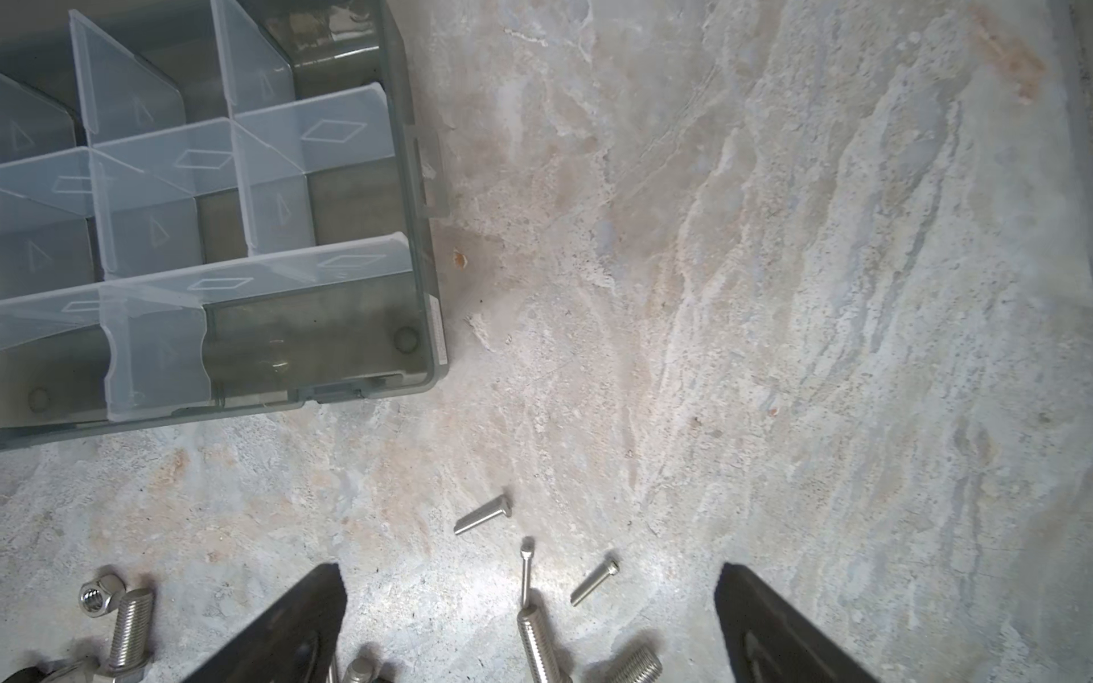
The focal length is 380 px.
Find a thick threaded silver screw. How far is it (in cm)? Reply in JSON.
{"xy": [134, 610], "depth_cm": 24.1}
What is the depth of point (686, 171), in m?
0.218
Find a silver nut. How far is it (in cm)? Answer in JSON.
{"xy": [100, 593], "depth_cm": 24.9}
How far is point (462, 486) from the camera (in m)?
0.234
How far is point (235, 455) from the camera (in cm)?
24.6
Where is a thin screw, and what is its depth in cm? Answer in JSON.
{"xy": [609, 567], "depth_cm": 22.2}
